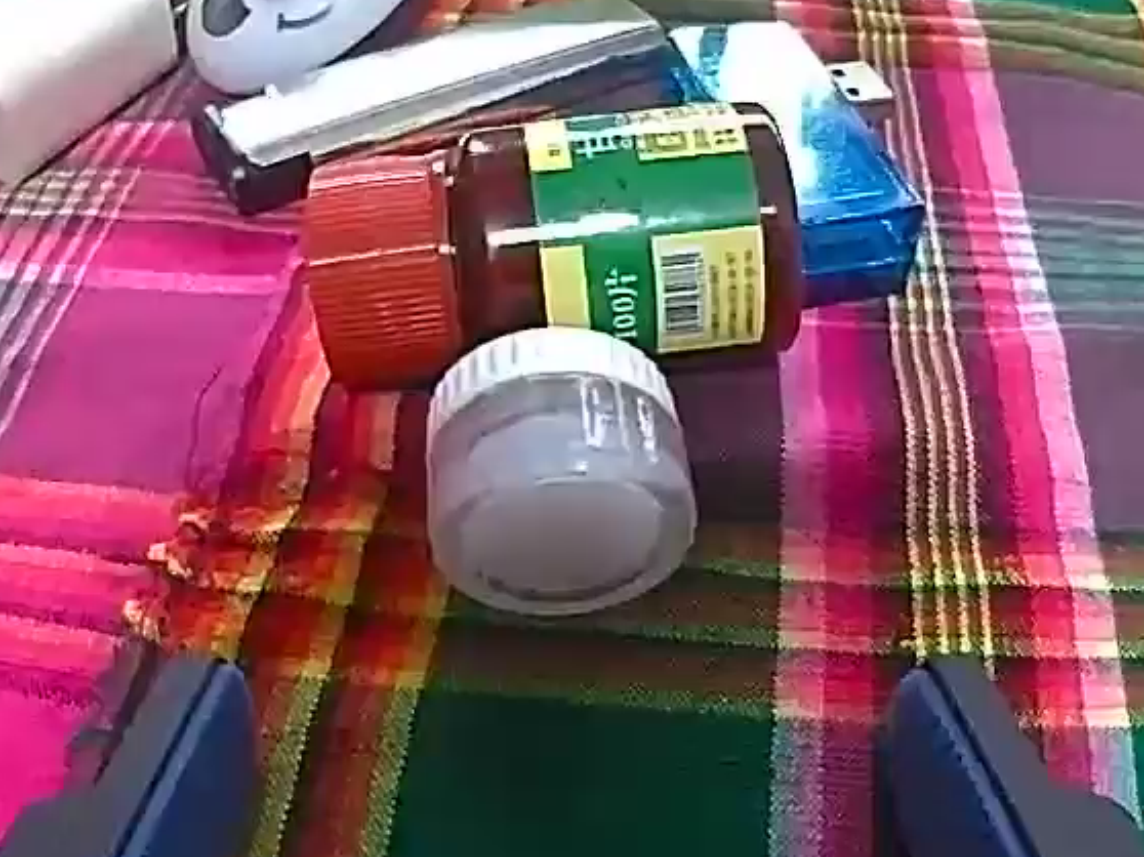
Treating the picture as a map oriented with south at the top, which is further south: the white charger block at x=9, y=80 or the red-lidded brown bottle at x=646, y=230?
the white charger block
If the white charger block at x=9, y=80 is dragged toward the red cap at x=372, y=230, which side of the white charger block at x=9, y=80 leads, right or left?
right
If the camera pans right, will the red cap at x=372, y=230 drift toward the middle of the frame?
no
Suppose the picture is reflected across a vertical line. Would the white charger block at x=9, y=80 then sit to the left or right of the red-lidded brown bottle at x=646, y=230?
right
